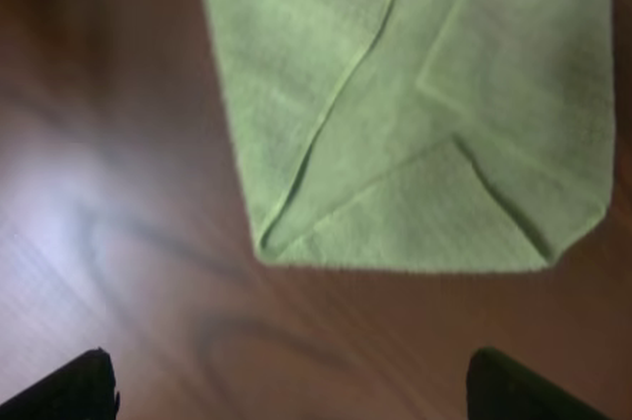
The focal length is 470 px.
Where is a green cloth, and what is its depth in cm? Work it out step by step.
Location: (418, 69)
Endpoints: (228, 115), (612, 115)
Size in pixels = 612 - 228 = 384 px
True size ~ 21.9 cm
Distance from the camera = focal length * true size / size in pixels = 470 * 21.9 / 384 = 26.8 cm
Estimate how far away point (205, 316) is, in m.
0.282
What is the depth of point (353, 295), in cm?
28.1
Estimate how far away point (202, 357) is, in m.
0.288
